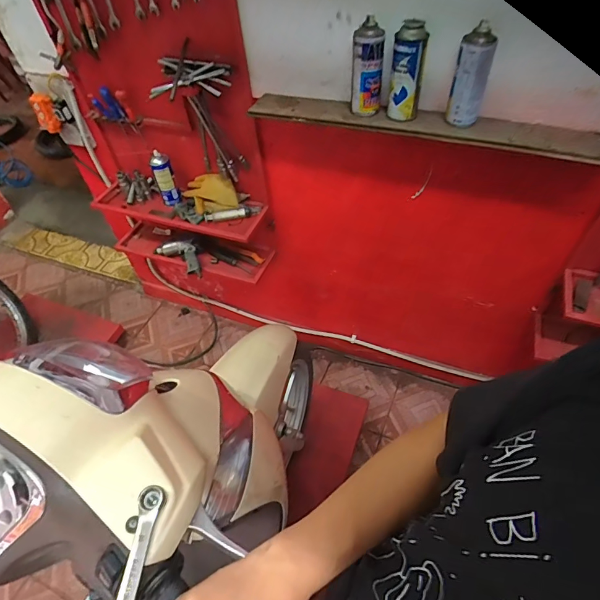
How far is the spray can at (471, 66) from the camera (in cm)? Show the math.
Endpoints: (484, 19), (456, 127)
Physical span: about 22.9 cm
Apparent span = sqrt((484 - 456)^2 + (127 - 19)^2) = 112 px
Focal length: about 410 px
Depth = focal length * physical span / apparent span = 410 * 22.9 / 112 = 83.8 cm
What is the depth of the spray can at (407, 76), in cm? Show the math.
Endpoints: (415, 18), (398, 121)
Physical span: about 22.1 cm
Apparent span = sqrt((415 - 398)^2 + (121 - 18)^2) = 104 px
Depth = focal length * physical span / apparent span = 410 * 22.1 / 104 = 87.1 cm
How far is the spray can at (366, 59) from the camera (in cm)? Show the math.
Endpoints: (369, 14), (366, 116)
Physical span: about 22.2 cm
Apparent span = sqrt((369 - 366)^2 + (116 - 14)^2) = 102 px
Depth = focal length * physical span / apparent span = 410 * 22.2 / 102 = 89.2 cm
